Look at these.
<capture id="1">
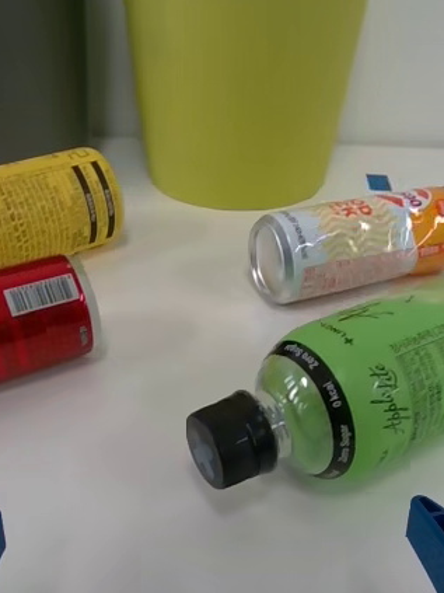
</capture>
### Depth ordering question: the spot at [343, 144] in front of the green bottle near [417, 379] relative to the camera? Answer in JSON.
{"answer": false}

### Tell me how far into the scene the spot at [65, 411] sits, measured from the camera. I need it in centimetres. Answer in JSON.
{"answer_cm": 25.4}

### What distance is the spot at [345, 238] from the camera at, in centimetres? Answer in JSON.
{"answer_cm": 31.5}

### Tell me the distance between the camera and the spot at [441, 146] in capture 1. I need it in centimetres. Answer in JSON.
{"answer_cm": 59.4}

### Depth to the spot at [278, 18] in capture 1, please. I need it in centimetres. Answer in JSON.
{"answer_cm": 36.6}

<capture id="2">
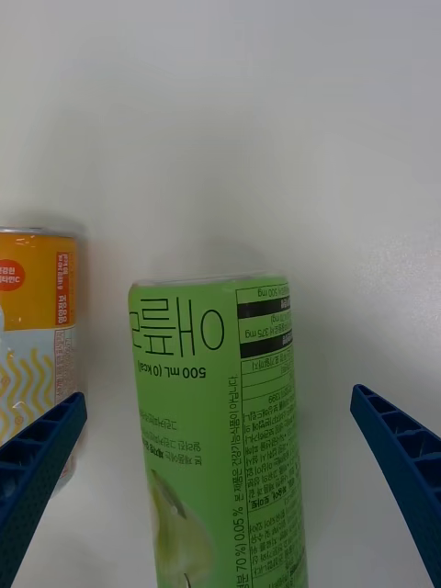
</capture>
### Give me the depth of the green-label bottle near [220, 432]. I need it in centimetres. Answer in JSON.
{"answer_cm": 11.9}

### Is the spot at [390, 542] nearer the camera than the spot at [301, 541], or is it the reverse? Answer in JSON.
{"answer": "spot at [301, 541]"}

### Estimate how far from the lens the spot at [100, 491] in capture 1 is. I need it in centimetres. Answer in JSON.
{"answer_cm": 21.6}

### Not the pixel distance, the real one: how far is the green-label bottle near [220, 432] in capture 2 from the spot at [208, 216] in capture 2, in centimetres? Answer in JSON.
{"answer_cm": 10.3}

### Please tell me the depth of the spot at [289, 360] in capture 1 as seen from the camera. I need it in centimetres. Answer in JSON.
{"answer_cm": 20.4}

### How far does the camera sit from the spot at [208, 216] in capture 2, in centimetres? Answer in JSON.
{"answer_cm": 17.8}

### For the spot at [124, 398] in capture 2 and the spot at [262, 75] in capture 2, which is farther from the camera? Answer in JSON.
{"answer": "spot at [124, 398] in capture 2"}

